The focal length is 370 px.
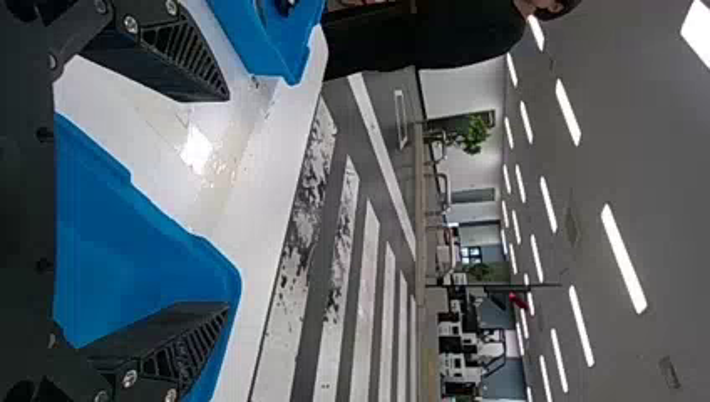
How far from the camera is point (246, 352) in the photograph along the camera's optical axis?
19.25 inches

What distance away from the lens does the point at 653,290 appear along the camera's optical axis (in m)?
3.514

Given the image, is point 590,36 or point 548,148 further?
point 548,148

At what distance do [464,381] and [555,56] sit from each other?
7.436 meters

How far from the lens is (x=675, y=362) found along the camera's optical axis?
3.240 metres

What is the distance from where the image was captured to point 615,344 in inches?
181.15

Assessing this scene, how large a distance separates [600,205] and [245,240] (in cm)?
535.4

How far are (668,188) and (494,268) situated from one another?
23.819 feet

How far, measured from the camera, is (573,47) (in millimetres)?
5210

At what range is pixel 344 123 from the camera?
365.1 centimetres

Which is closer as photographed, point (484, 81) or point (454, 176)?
point (484, 81)

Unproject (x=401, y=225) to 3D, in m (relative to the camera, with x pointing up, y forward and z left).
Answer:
(-0.430, 6.042, -0.667)

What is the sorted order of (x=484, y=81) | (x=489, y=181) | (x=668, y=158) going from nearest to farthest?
1. (x=668, y=158)
2. (x=484, y=81)
3. (x=489, y=181)

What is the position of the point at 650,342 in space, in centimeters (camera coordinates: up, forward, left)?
(-145.6, 366.2, -294.3)

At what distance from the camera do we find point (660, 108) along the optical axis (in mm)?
3195

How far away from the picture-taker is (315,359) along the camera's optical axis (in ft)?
7.946

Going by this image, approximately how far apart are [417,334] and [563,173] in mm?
3766

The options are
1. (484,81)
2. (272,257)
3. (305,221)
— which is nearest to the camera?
(272,257)

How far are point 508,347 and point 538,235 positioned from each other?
5075 millimetres

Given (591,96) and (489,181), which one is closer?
(591,96)

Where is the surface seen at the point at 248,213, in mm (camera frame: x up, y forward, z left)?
(-21, 531, 164)

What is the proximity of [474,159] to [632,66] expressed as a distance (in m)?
6.242

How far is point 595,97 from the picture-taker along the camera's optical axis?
15.056 ft
